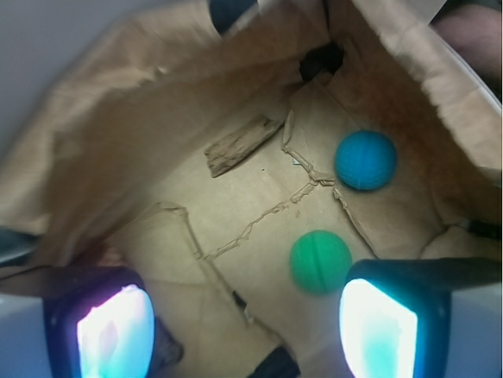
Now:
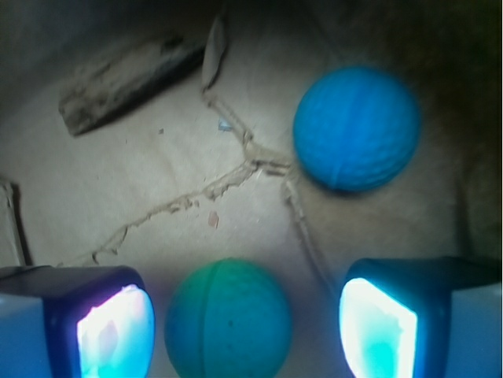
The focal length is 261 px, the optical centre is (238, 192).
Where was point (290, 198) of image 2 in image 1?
[339, 197]
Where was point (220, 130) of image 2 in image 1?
[294, 165]
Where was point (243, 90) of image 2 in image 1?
[303, 143]
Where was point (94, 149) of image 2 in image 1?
[227, 183]
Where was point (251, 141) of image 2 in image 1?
[312, 170]
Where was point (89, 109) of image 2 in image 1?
[227, 162]
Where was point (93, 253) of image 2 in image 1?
[236, 240]
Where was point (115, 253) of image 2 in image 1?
[248, 238]
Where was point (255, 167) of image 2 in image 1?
[316, 183]
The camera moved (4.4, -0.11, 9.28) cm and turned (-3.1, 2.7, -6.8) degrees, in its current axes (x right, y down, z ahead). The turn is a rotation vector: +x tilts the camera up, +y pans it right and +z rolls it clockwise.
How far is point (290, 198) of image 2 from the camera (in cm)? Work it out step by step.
In image 1: (339, 197)
Lens distortion: small
Corrected for the turn = (339, 197) rotated by (3.1, -2.7, 6.8) degrees = (325, 194)
Parallax in x = 325 - 290 = 35 px
Pixels from centre = 325 - 238 = 87 px
Depth = (focal length · move right - pixels from centre · move ahead) / parallax = (261 · 4.4 - 87 · 9.28) / 35 = (1148.4 - 807.36) / 35 = 341.04 / 35 = 9.7 cm
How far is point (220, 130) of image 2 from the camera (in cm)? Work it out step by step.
In image 1: (294, 165)
Lens distortion: small
Corrected for the turn = (294, 165) rotated by (3.1, -2.7, 6.8) degrees = (285, 157)
Parallax in x = 285 - 220 = 65 px
Pixels from centre = 285 - 238 = 47 px
Depth = (focal length · move right - pixels from centre · move ahead) / parallax = (261 · 4.4 - 47 · 9.28) / 65 = (1148.4 - 436.16) / 65 = 712.24 / 65 = 11.0 cm
